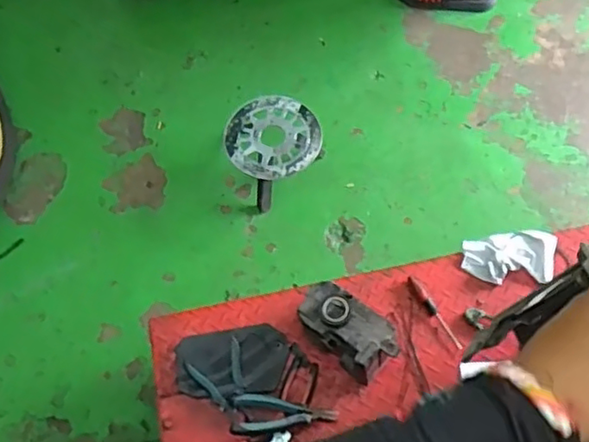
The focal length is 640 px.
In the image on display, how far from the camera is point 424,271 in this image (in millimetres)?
1278

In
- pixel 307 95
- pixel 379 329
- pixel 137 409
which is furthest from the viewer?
pixel 307 95

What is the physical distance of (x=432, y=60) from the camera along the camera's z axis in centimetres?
168.1

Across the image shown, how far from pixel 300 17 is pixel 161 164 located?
1.877 ft

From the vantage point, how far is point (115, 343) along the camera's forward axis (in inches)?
55.19

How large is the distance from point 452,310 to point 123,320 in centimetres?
70.1

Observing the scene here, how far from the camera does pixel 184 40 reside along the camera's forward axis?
70.60 inches

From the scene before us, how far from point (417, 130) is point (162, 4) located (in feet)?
2.753

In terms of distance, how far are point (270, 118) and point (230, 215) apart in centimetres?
24.4

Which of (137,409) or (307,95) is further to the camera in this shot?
(307,95)

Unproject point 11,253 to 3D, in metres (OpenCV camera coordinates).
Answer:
(-0.658, 0.074, 1.511)

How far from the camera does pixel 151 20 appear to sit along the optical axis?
182.8 centimetres

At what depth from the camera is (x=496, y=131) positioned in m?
1.579

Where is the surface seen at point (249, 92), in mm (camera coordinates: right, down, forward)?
(-119, -335, 1669)

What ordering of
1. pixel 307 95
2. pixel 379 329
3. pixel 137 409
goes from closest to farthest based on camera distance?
pixel 379 329, pixel 137 409, pixel 307 95

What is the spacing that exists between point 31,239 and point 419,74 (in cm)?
104.6

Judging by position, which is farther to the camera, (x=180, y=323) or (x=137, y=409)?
(x=137, y=409)

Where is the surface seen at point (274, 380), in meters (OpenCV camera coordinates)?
(-0.037, 0.288, 1.174)

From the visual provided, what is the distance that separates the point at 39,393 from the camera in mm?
1365

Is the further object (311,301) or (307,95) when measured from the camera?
(307,95)

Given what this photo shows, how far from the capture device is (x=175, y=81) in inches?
67.66

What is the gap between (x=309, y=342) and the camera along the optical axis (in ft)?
3.997

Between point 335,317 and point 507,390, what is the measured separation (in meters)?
0.818
